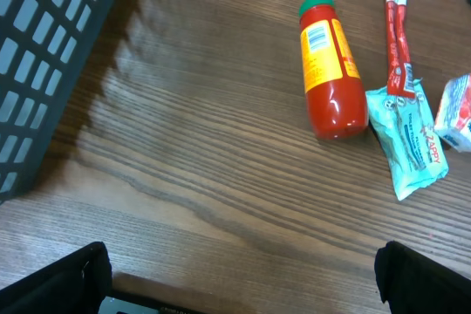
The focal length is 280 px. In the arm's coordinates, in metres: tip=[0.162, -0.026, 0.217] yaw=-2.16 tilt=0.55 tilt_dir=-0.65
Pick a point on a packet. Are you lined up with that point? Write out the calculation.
Packet: pixel (467, 101)
Spot straight below the gripper: (238, 205)
Gap right in the picture: about 0.247 m
Gap up in the picture: about 0.117 m
Picture right, in the arm's axes = (cos(yaw), sin(yaw)) = (cos(-2.16), sin(-2.16)) = (-0.556, -0.831)
Picture up, in the arm's axes = (-sin(yaw), cos(yaw)) = (0.831, -0.556)
Move = gap right * picture right + gap up * picture up = 0.247 * (-0.556, -0.831) + 0.117 * (0.831, -0.556) = (-0.040, -0.270) m
New position = tip + move = (0.162, -0.026) + (-0.040, -0.270) = (0.122, -0.296) m
Distance to move = sqrt((-0.040)^2 + (-0.270)^2) = 0.273 m
Lined up (within 0.02 m)? 0.273 >= 0.02, so no
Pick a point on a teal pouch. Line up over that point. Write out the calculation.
Teal pouch: pixel (400, 114)
Spot straight below the gripper: (238, 205)
Gap right in the picture: about 0.178 m
Gap up in the picture: about 0.103 m
Picture right, in the arm's axes = (cos(yaw), sin(yaw)) = (cos(-2.16), sin(-2.16)) = (-0.556, -0.831)
Picture up, in the arm's axes = (-sin(yaw), cos(yaw)) = (0.831, -0.556)
Move = gap right * picture right + gap up * picture up = 0.178 * (-0.556, -0.831) + 0.103 * (0.831, -0.556) = (-0.013, -0.205) m
New position = tip + move = (0.162, -0.026) + (-0.013, -0.205) = (0.149, -0.231) m
Distance to move = sqrt((-0.013)^2 + (-0.205)^2) = 0.205 m
Already lined up (within 0.02 m)? 0.205 >= 0.02, so no
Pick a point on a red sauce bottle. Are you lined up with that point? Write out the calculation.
Red sauce bottle: pixel (335, 92)
Spot straight below the gripper: (238, 205)
Gap right in the picture: about 0.095 m
Gap up in the picture: about 0.117 m
Picture right, in the arm's axes = (cos(yaw), sin(yaw)) = (cos(-2.16), sin(-2.16)) = (-0.556, -0.831)
Picture up, in the arm's axes = (-sin(yaw), cos(yaw)) = (0.831, -0.556)
Move = gap right * picture right + gap up * picture up = 0.095 * (-0.556, -0.831) + 0.117 * (0.831, -0.556) = (0.044, -0.144) m
New position = tip + move = (0.162, -0.026) + (0.044, -0.144) = (0.206, -0.170) m
Distance to move = sqrt(0.044^2 + (-0.144)^2) = 0.151 m
Lined up (within 0.02 m)? 0.151 >= 0.02, so no
